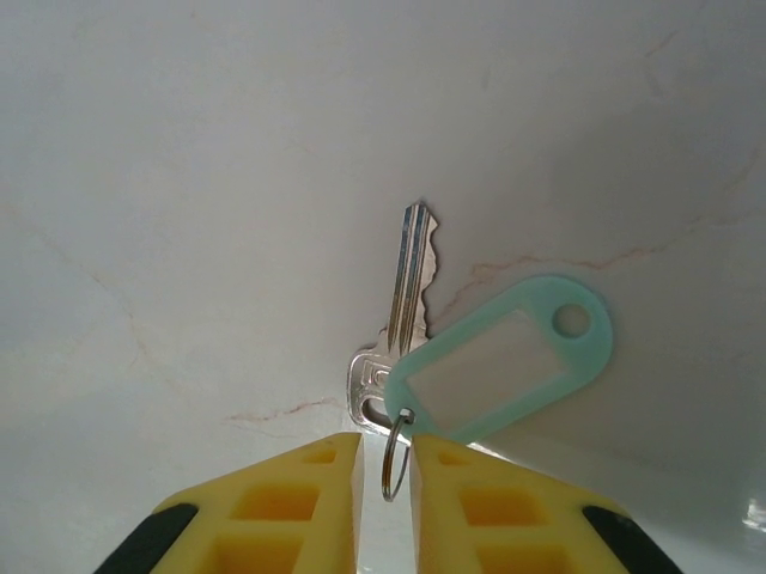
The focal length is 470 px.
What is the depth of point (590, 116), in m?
0.080
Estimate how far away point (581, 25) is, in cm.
7.8
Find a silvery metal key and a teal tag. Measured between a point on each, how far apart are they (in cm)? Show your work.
Silvery metal key: at (405, 331), depth ≈ 10.2 cm
Teal tag: at (533, 346), depth ≈ 9.0 cm
Difference across the image ≈ 2.4 cm
Depth difference = 10.2 - 9.0 = 1.2 cm
Total distance = √(difference across the image² + depth difference²) = √(2.4² + 1.2²) = 2.7 cm
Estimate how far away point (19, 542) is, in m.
0.205
